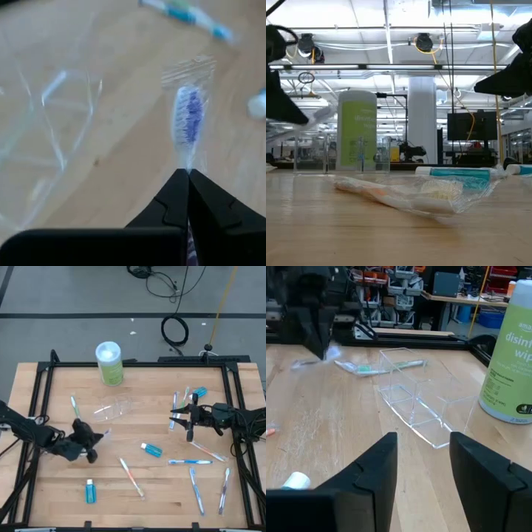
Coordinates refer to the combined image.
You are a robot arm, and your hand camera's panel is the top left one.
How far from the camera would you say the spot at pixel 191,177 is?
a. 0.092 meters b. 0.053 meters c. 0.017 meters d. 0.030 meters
a.
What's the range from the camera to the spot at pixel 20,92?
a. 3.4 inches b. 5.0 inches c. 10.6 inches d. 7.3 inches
c.
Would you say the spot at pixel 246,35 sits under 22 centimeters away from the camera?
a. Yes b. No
b.
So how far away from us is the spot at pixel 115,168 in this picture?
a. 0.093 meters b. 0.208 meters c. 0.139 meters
b.
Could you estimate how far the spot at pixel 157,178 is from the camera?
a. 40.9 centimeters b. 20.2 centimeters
b.
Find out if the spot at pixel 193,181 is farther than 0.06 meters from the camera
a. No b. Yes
b.
